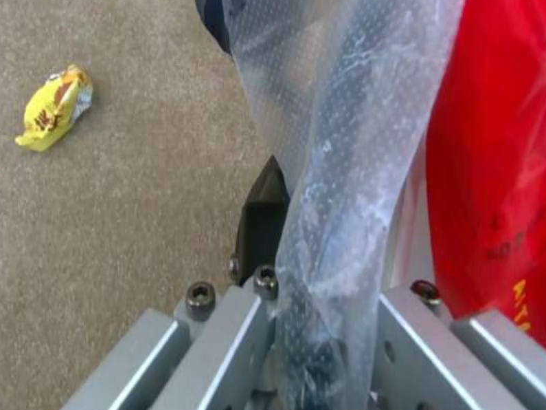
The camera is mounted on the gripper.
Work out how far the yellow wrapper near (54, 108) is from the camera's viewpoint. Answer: 0.392 m
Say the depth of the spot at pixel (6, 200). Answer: 0.363 m
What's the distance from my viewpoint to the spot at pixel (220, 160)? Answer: 0.423 m
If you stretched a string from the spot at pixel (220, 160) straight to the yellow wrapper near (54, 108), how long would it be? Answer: 0.207 m
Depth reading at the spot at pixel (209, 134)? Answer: 0.432 m
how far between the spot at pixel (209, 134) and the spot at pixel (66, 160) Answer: 0.174 m
